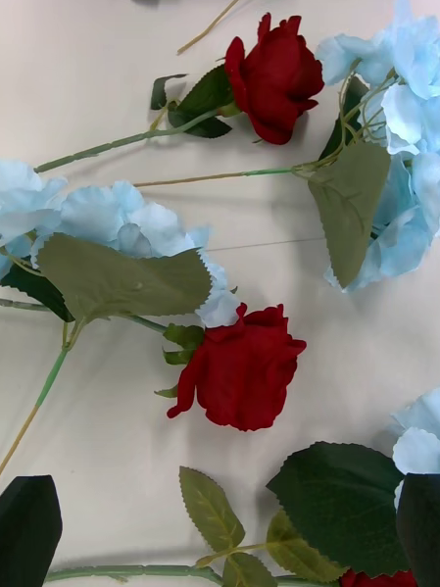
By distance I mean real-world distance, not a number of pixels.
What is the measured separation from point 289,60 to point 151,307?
215 mm

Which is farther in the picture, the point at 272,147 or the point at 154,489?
the point at 272,147

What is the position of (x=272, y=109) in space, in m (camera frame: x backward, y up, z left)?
(-0.301, 0.145, -0.041)

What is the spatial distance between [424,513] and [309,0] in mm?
458

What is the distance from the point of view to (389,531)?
19.5 cm

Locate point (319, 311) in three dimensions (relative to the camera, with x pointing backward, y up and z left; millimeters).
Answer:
(-283, -13, -73)

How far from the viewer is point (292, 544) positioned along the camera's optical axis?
0.708 feet

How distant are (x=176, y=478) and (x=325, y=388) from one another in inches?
4.65

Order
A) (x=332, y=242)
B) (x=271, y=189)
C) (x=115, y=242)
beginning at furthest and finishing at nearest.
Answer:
(x=271, y=189) > (x=332, y=242) > (x=115, y=242)

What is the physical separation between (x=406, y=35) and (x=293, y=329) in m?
0.195

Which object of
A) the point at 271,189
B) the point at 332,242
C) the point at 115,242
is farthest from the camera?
the point at 271,189

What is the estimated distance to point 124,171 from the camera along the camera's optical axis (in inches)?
13.33

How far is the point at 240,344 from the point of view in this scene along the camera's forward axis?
21.1 cm

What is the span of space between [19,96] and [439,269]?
414mm

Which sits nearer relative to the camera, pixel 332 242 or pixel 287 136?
pixel 332 242

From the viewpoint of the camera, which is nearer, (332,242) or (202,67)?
(332,242)

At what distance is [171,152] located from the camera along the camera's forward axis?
34.0 cm

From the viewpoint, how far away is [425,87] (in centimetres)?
21.0

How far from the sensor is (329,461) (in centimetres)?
22.1

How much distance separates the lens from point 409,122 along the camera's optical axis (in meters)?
0.210

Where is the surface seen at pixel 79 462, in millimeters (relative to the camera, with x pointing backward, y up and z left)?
(-266, -118, 98)

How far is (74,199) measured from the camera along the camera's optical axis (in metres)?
0.179

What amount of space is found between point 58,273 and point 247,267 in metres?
0.147
